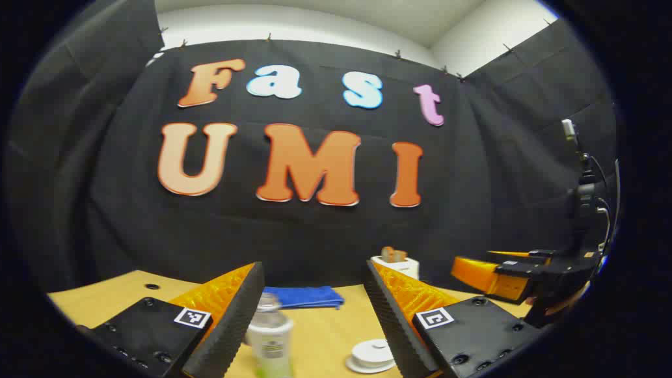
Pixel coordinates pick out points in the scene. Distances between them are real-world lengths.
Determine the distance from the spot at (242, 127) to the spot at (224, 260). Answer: Approx. 20.1 in.
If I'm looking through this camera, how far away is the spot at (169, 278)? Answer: Approx. 19.2 in.
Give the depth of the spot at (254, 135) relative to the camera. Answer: Approx. 24.8 in.
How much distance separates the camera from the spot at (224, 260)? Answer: Approx. 22.3 in.
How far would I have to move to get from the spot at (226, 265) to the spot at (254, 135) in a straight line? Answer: Approx. 19.7 in.
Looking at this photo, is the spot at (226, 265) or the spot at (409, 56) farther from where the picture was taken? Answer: The spot at (409, 56).
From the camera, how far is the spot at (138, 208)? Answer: Approx. 18.4 in.
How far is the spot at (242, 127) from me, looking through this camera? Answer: Approx. 24.4 in.
